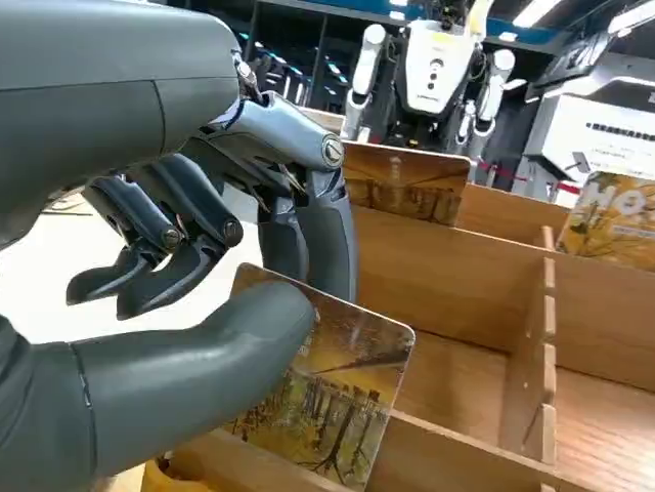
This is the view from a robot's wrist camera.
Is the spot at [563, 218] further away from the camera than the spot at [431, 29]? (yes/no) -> no
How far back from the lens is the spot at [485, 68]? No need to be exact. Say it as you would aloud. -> two hundred two centimetres
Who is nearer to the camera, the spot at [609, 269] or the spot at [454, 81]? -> the spot at [609, 269]
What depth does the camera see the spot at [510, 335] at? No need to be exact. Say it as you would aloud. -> twenty centimetres
